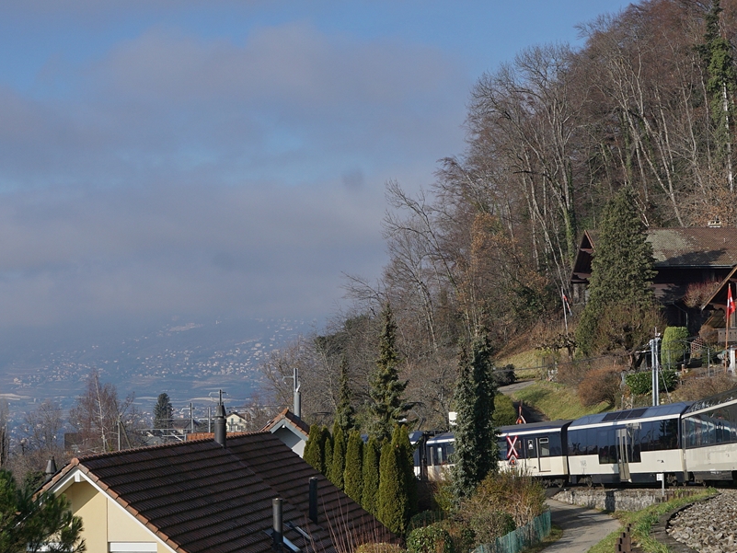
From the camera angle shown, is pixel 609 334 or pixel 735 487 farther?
pixel 609 334

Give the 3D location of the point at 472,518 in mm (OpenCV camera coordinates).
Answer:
(3468, 8058, 35183)

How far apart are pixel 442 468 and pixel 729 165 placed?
3763 cm

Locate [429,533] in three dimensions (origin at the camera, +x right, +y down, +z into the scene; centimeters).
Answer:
(174, 734, 3025)

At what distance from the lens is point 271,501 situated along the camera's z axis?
27.5 m

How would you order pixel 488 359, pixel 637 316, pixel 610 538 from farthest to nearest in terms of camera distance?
pixel 637 316, pixel 488 359, pixel 610 538

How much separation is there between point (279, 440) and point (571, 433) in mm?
18331

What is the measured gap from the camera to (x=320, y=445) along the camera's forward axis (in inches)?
1644

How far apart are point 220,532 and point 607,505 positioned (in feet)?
72.4

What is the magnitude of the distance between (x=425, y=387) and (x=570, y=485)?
2448 centimetres

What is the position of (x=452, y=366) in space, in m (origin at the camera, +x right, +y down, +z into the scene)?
(5.74, 6.17, 72.35)

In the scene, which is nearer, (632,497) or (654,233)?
(632,497)

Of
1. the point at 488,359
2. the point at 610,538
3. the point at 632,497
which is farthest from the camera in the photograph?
the point at 488,359

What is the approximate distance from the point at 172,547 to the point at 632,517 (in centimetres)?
984

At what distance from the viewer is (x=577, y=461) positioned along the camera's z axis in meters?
46.3

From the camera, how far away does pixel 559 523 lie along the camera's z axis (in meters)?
39.6

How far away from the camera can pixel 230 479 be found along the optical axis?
27123 millimetres

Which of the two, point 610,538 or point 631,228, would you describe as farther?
point 631,228

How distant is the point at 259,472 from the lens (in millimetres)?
29793

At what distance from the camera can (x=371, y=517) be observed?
33.4 meters

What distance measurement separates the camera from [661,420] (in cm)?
3722

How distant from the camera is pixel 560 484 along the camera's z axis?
49.2m

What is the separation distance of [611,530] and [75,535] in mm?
20896
